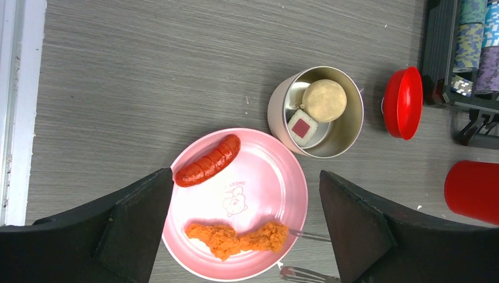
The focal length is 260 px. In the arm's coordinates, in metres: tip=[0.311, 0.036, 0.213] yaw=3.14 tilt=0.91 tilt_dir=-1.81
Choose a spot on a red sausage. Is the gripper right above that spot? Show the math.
Red sausage: pixel (210, 164)
Going straight down, the gripper lands at: (206, 158)
Error right in the image ≈ 0.005 m
Error up in the image ≈ -0.008 m
Image right, in the arm's axes = (cos(yaw), sin(yaw)) = (cos(3.14), sin(3.14)) = (-1.000, 0.002)
Image up, in the arm's axes = (-sin(yaw), cos(yaw)) = (-0.002, -1.000)
Move = error right × image right + error up × image up = 0.005 × (-1.000, 0.002) + (-0.008) × (-0.002, -1.000) = (-0.005, 0.008) m
Target = tip + move = (0.311, 0.036) + (-0.005, 0.008) = (0.306, 0.044) m
Distance to move = √((-0.005)² + 0.008²) = 0.009 m
Lined up (within 0.02 m)? 0.009 < 0.02, so yes
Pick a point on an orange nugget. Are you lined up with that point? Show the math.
Orange nugget: pixel (267, 238)
Going straight down, the gripper lands at: (206, 158)
Error right in the image ≈ 0.080 m
Error up in the image ≈ -0.107 m
Image right, in the arm's axes = (cos(yaw), sin(yaw)) = (cos(3.14), sin(3.14)) = (-1.000, 0.002)
Image up, in the arm's axes = (-sin(yaw), cos(yaw)) = (-0.002, -1.000)
Move = error right × image right + error up × image up = 0.080 × (-1.000, 0.002) + (-0.107) × (-0.002, -1.000) = (-0.080, 0.107) m
Target = tip + move = (0.311, 0.036) + (-0.080, 0.107) = (0.231, 0.143) m
Distance to move = √((-0.080)² + 0.107²) = 0.134 m
Lined up (within 0.02 m)? 0.134 ≥ 0.02, so no
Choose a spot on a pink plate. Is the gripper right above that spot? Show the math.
Pink plate: pixel (255, 194)
Going straight down, the gripper lands at: (206, 158)
Error right in the image ≈ 0.072 m
Error up in the image ≈ -0.053 m
Image right, in the arm's axes = (cos(yaw), sin(yaw)) = (cos(3.14), sin(3.14)) = (-1.000, 0.002)
Image up, in the arm's axes = (-sin(yaw), cos(yaw)) = (-0.002, -1.000)
Move = error right × image right + error up × image up = 0.072 × (-1.000, 0.002) + (-0.053) × (-0.002, -1.000) = (-0.072, 0.053) m
Target = tip + move = (0.311, 0.036) + (-0.072, 0.053) = (0.239, 0.089) m
Distance to move = √((-0.072)² + 0.053²) = 0.089 m
Lined up (within 0.02 m)? 0.089 ≥ 0.02, so no
